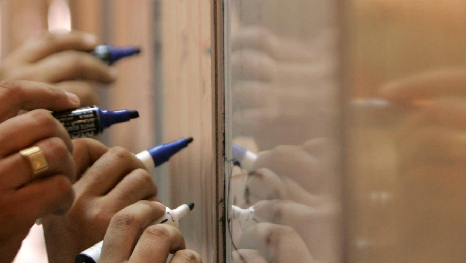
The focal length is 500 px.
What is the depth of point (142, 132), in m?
0.423
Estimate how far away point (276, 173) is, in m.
0.319
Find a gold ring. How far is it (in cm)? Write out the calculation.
Pixel: (35, 161)
Endpoints: (29, 147), (43, 174)
Apparent size = √((43 - 29)² + (174 - 147)²) = 30 px
Actual size ≈ 2.0 cm
Distance = focal length · actual size / apparent size = 500 · 2.0 / 30 = 33.3 cm
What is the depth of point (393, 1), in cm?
25.8
